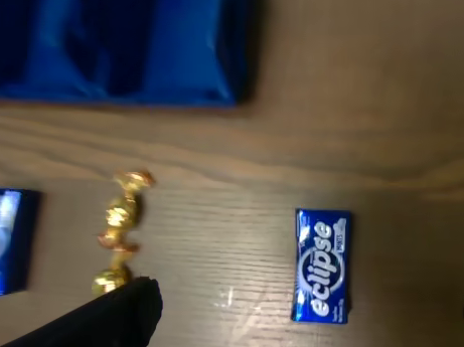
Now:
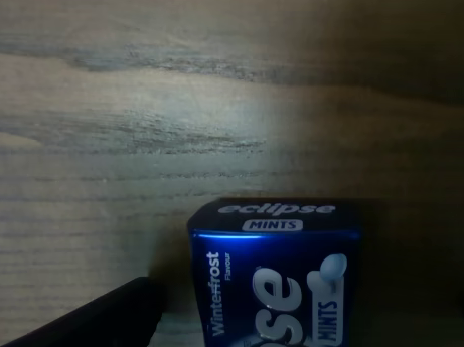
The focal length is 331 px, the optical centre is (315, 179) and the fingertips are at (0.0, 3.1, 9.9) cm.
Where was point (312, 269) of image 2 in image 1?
[334, 222]
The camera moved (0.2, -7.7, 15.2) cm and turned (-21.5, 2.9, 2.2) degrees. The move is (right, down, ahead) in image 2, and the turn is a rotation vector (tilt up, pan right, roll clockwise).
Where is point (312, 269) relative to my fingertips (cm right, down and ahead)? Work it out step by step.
In image 1: (334, 222)
Lens distortion: small
With the camera's turn undone = (334, 222) rotated by (21.5, -2.9, -2.2) degrees = (316, 95)
Parallax in y = 95 - 269 = -174 px
Pixels from centre = 95 - 179 = -84 px
Depth = (focal length × move down - pixels from centre × move ahead) / parallax = (331 × (-7.7) - (-84) × 15.2) / (-174) = (-2548.7 - (-1276.8)) / (-174) = -1271.9 / (-174) = 7.3 cm
Right of the camera = (x - centre x) × depth / focal length = (312 - 315) × 7.3 / 331 = -0.1 cm
Down from the camera = (y - centre y) × depth / focal length = (269 - 179) × 7.3 / 331 = 2.0 cm
From the fingertips = (right, down, depth) - fingertips = (-0.1, 2.0, 7.3) - (0.0, 3.1, 9.9) = (-0.1, -1.1, -2.6) cm
Between the fingers? no
